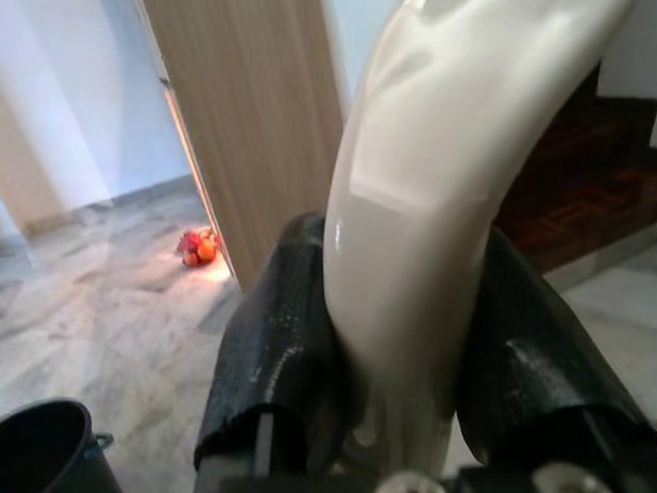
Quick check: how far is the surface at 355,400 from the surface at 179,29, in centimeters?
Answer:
114.3 centimeters
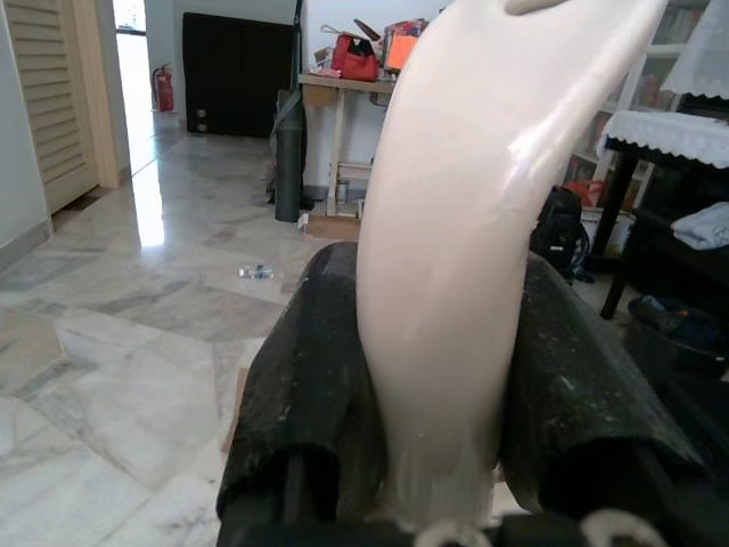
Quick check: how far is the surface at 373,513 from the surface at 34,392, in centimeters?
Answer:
134.0 centimeters
